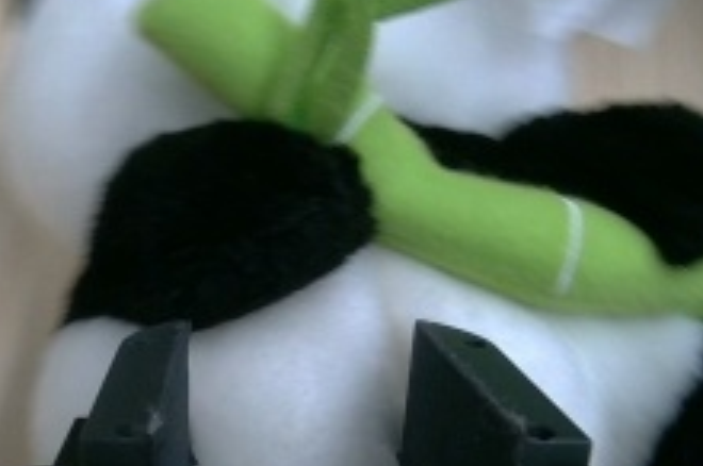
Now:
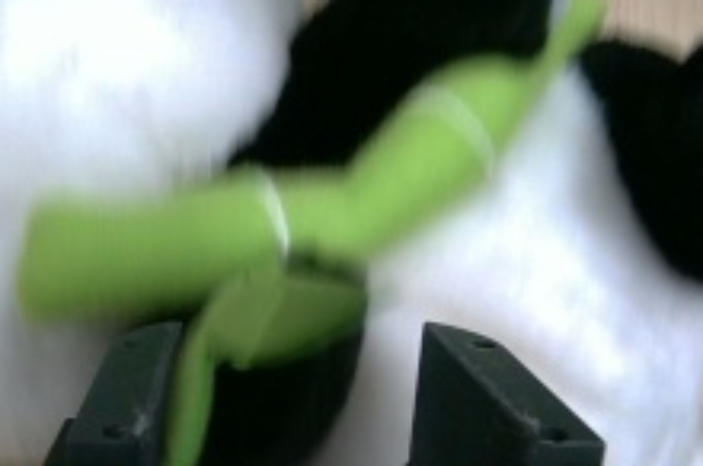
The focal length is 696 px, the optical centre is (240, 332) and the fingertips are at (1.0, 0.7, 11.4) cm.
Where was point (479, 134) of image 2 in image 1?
[572, 257]
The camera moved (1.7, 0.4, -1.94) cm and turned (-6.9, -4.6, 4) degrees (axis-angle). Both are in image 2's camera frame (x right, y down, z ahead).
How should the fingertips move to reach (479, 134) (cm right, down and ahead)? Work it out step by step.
Same point in image 1: (572, 257)
Lens distortion: small
Without the rotation = (572, 257) rotated by (6.9, 4.6, -4) degrees = (643, 139)
Shift in x = 643 - 479 = 164 px
Pixels from centre = 643 - 240 = 403 px
Depth = (focal length × move right - pixels from centre × move ahead) / shift = (696 × 1.7 - 403 × (-1.94)) / 164 = (1183.2 - (-781.82)) / 164 = 1965.02 / 164 = 12.0 cm
Right of the camera = (x - centre x) × depth / focal length = (479 - 240) × 12.0 / 696 = 4.1 cm
Down from the camera = (y - centre y) × depth / focal length = (134 - 332) × 12.0 / 696 = -3.4 cm
Offset = (right, down, depth) - fingertips = (4.1, -3.4, 12.0) - (1.0, 0.7, 11.4) = (3.1, -4.1, 0.6) cm
Between the fingers? no
